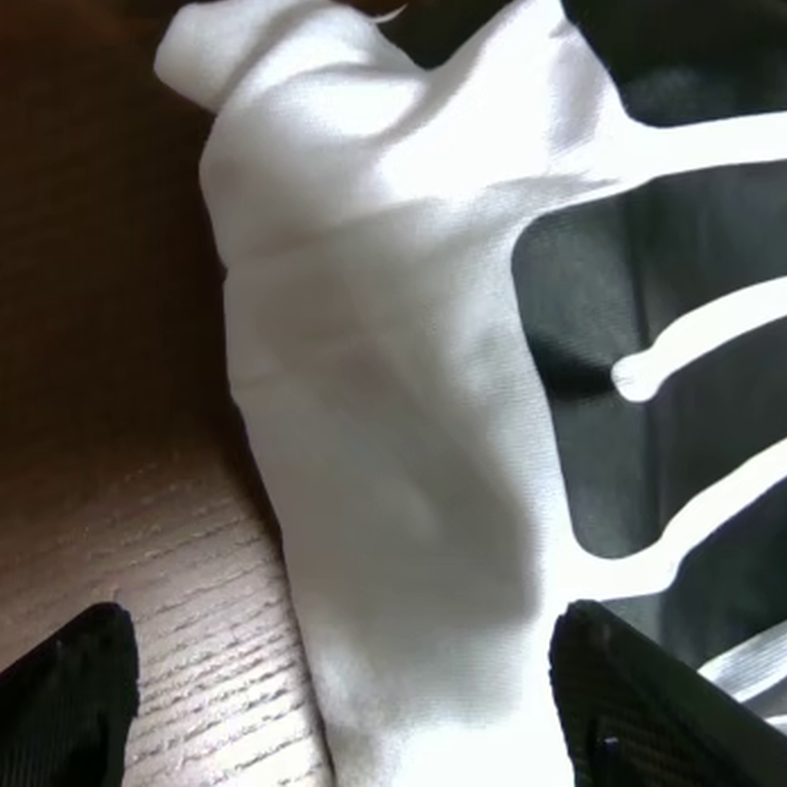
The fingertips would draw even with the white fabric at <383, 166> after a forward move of 3.4 cm.
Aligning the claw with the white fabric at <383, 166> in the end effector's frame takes 0.6 cm right and 5.4 cm up.
